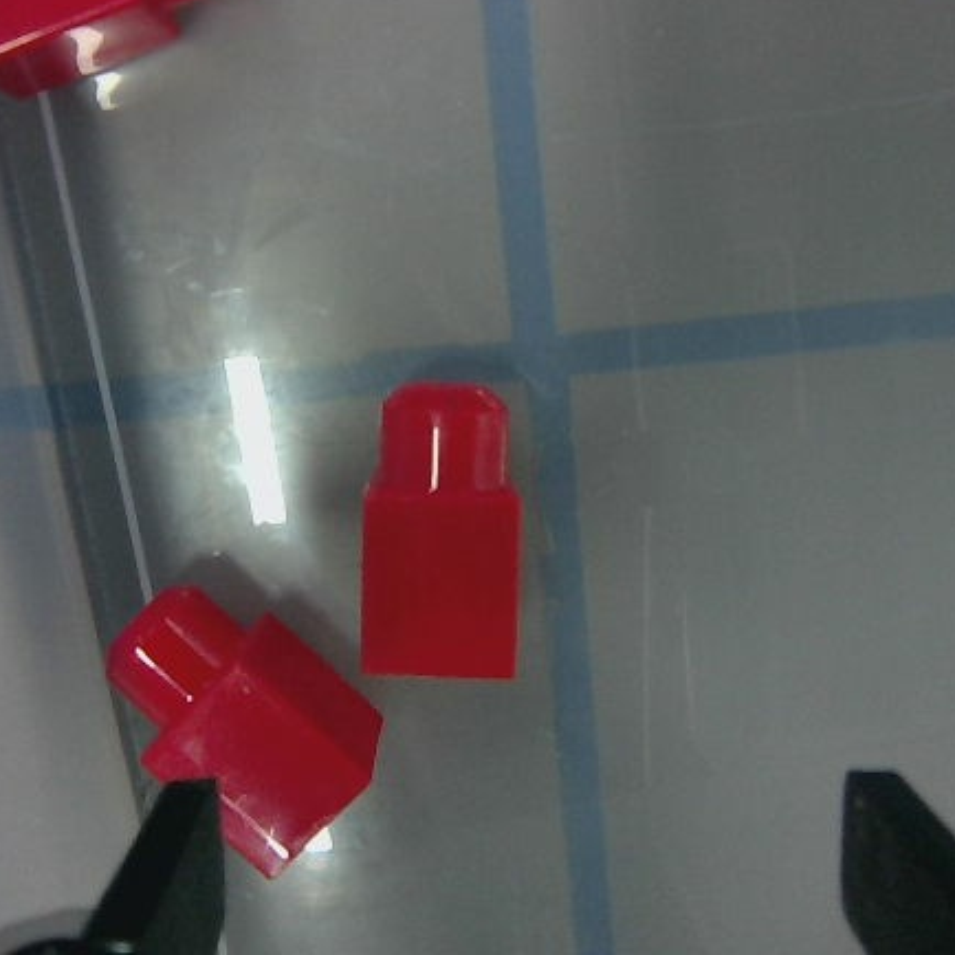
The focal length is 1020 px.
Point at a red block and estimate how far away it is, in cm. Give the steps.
Pixel: (443, 513)
Endpoints: (439, 674), (445, 386)
Size in the image = √((445 - 439)² + (674 - 386)²) = 288 px
Real size ≈ 5.8 cm
Distance from the camera = focal length · real size / size in the image = 1020 · 5.8 / 288 = 20.5 cm
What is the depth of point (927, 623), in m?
0.240
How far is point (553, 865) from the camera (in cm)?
24.9
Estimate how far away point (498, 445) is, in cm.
20.5
